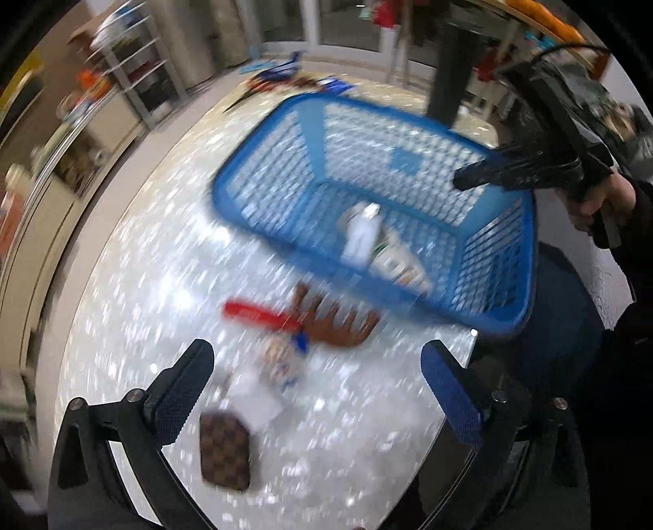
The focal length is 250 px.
How far does the spot at column 364, row 233 sit from the spot at column 336, row 262?
Options: 119mm | 83mm

119mm

How far does the spot at column 223, row 370 sit from the spot at column 431, row 173?
Options: 686mm | 330mm

330mm

How far does the spot at column 289, row 317 sit from the spot at column 360, row 361?
Options: 91mm | 143mm

91mm

